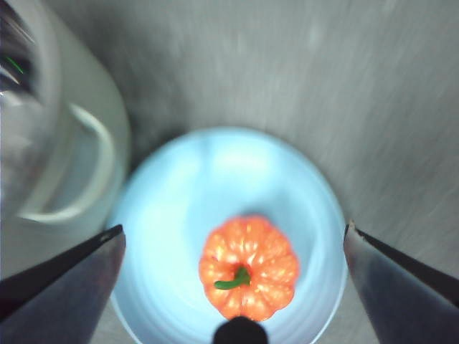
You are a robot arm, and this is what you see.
In the gripper frame, the vertical correction needed to align with the plate located at 166,237 is 90mm down.
Viewed through the wrist-mounted camera, the pumpkin located at 247,275 is displaced vertically from the gripper's boresight by 76mm down.
I need to move sideways to line up with the pumpkin located at 247,275, and the move is 9mm right.
To center on the plate located at 166,237, the arm must translate left.
Measured along the approach axis, the fingertips are short of the plate located at 166,237 by 137mm.
For the fingertips to be even with the pumpkin located at 247,275, the arm must advance 67mm.
